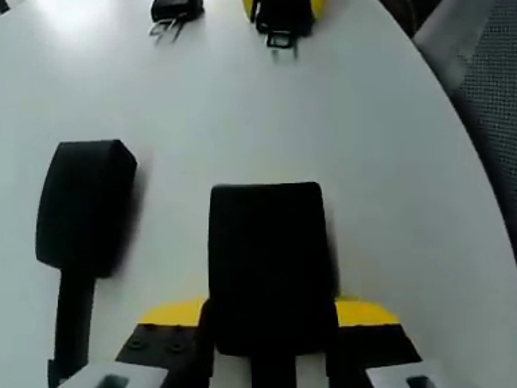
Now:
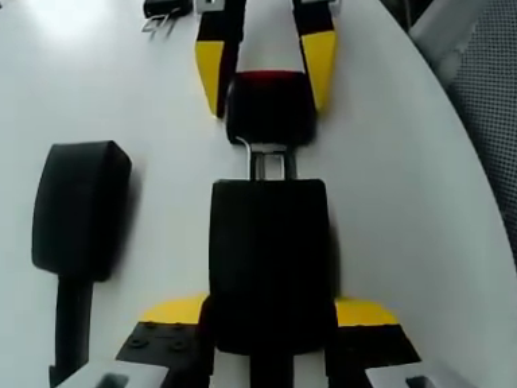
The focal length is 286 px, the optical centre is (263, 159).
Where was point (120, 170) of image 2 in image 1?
[125, 169]
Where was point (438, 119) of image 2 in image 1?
[441, 123]
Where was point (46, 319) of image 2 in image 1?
[47, 315]
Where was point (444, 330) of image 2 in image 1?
[446, 333]
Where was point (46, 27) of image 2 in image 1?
[54, 29]
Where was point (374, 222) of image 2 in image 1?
[377, 225]
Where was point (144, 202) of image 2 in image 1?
[148, 201]
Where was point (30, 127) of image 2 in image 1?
[37, 126]
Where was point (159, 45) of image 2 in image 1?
[166, 48]
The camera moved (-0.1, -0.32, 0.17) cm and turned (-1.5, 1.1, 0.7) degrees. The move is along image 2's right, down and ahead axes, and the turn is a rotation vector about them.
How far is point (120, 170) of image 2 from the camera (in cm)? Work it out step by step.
In image 1: (125, 169)
Lens distortion: too large to triangulate
Depth ≈ 14.3 cm
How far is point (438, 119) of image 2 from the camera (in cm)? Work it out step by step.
In image 1: (441, 123)
Lens distortion: too large to triangulate
Depth ≈ 18.2 cm
